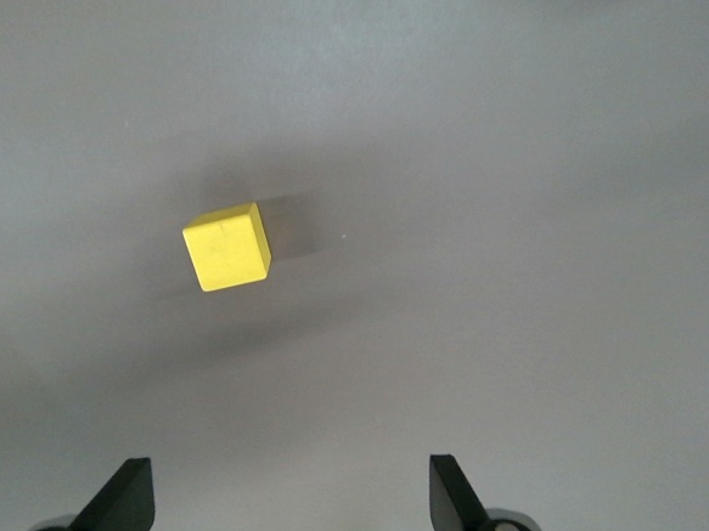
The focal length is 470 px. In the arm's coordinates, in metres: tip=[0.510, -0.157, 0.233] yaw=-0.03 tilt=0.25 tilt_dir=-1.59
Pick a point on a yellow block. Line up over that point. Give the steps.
Yellow block: pixel (226, 242)
Going straight down, the gripper lands at: (305, 258)
Gap right in the image: about -0.055 m
Gap up in the image: about 0.028 m
Image right, in the arm's axes = (cos(yaw), sin(yaw)) = (cos(-0.03), sin(-0.03)) = (1.000, -0.030)
Image up, in the arm's axes = (-sin(yaw), cos(yaw)) = (0.030, 1.000)
Move = gap right * image right + gap up * image up = -0.055 * (1.000, -0.030) + 0.028 * (0.030, 1.000) = (-0.054, 0.030) m
New position = tip + move = (0.510, -0.157) + (-0.054, 0.030) = (0.456, -0.127) m
Length of the move = sqrt((-0.054)^2 + 0.030^2) = 0.062 m
Already lined up (within 0.02 m)? 0.062 >= 0.02, so no
